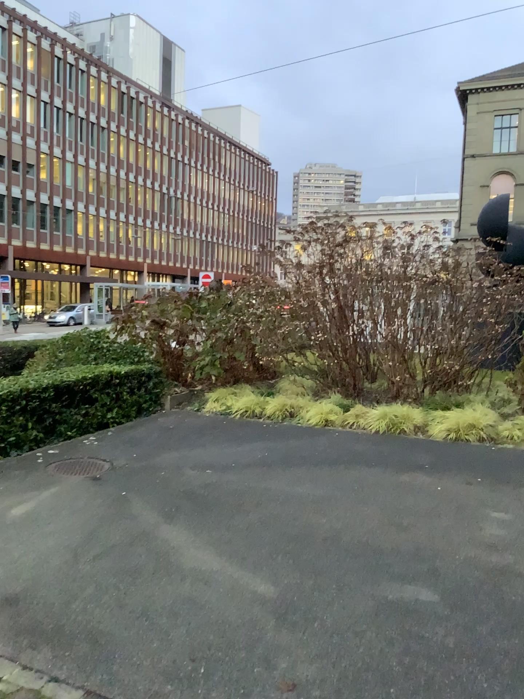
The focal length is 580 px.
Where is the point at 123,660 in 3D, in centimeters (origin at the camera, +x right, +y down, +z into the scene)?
(-62, 143, 261)

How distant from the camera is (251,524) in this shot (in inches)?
171

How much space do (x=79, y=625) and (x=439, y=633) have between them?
1.80 m

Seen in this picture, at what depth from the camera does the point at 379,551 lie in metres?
3.85

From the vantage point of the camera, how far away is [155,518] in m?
4.41

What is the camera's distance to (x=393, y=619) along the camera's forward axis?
9.86 ft

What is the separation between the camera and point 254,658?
265cm

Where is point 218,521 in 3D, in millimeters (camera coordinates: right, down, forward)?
(-321, 1353, 4375)

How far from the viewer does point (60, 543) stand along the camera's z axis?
3.94 metres

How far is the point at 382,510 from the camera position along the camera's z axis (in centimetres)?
461

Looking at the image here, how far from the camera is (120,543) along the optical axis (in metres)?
3.94

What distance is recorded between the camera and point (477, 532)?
420 cm

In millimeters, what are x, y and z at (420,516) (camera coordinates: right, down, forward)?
(1234, 1349, 4496)

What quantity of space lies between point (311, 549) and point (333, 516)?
64 centimetres
